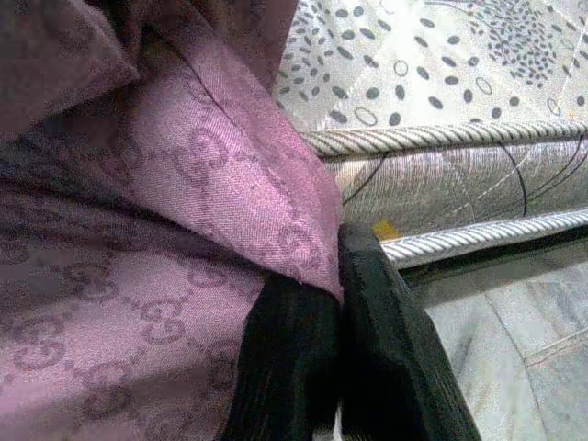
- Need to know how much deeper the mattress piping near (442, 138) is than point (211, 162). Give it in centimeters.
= 10.3
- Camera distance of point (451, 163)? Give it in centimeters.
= 18.1
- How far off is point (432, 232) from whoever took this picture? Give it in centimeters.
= 22.1
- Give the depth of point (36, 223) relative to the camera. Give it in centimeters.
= 9.0
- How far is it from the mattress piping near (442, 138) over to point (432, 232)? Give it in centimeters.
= 6.8
